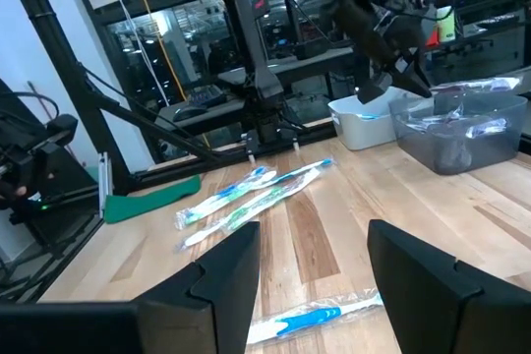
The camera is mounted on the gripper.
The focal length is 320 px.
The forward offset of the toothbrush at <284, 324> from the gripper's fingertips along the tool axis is 13.1 cm.
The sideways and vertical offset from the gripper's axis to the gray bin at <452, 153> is 22.1 cm right and 7.3 cm down.
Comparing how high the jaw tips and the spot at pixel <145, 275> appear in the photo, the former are higher.
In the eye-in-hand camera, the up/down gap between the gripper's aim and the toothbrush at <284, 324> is 17.5 cm down.
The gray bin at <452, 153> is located 41.3 cm from the end effector's fingertips.
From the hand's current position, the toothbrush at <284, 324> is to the left.
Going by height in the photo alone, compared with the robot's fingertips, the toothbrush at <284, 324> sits lower.
